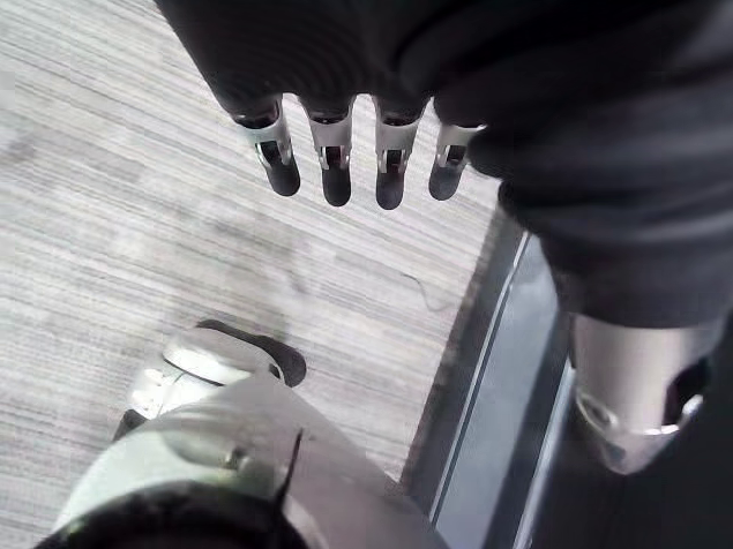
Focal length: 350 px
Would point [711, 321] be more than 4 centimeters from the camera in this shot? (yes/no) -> yes
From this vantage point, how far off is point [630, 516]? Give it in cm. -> roughly 53.2 centimeters
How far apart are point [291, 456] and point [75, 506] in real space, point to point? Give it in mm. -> roughly 95 millimeters
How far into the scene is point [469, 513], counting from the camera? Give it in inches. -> roughly 18.8 inches
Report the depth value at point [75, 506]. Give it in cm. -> roughly 15.5 centimeters
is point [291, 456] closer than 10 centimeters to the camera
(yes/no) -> no
